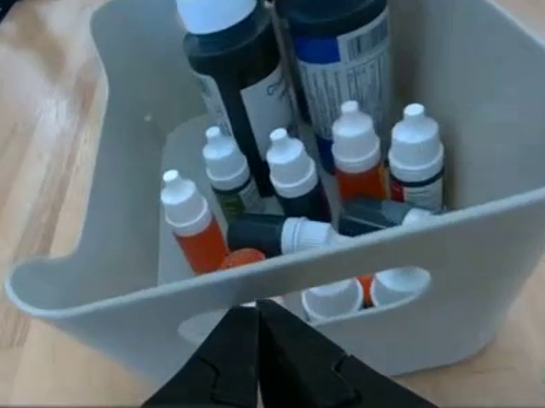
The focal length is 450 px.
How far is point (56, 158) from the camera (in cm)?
30.4
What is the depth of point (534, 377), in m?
0.131
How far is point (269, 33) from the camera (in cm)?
16.2
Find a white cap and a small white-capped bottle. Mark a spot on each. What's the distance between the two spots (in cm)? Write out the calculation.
White cap: at (205, 22), depth ≈ 15.6 cm
Small white-capped bottle: at (416, 157), depth ≈ 15.1 cm
Gap across the image ≈ 8.7 cm
Depth gap = 15.6 - 15.1 = 0.5 cm
Total distance = √(gap across the image² + depth gap²) = √(8.7² + 0.5²) = 8.7 cm
